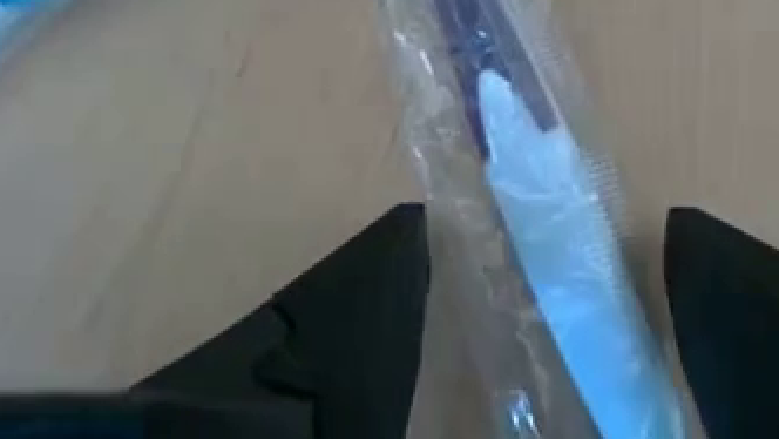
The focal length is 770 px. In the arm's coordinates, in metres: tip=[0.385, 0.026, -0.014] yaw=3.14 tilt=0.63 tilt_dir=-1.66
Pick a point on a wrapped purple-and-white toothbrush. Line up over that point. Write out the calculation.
Wrapped purple-and-white toothbrush: at (510, 184)
Going straight down, the gripper lands at: (555, 241)
Offset right in the picture ≈ -0.007 m
Offset up in the picture ≈ 0.008 m
Picture right, in the arm's axes = (cos(yaw), sin(yaw)) = (cos(3.14), sin(3.14)) = (-1.000, 0.002)
Picture up, in the arm's axes = (-sin(yaw), cos(yaw)) = (-0.002, -1.000)
Move = offset right * picture right + offset up * picture up = -0.007 * (-1.000, 0.002) + 0.008 * (-0.002, -1.000) = (0.007, -0.008) m
Goal = tip + move = (0.385, 0.026) + (0.007, -0.008) = (0.392, 0.018) m
Distance to move = sqrt(0.007^2 + (-0.008)^2) = 0.011 m
Lined up before moving (within 0.02 m)? 0.011 < 0.02, so yes
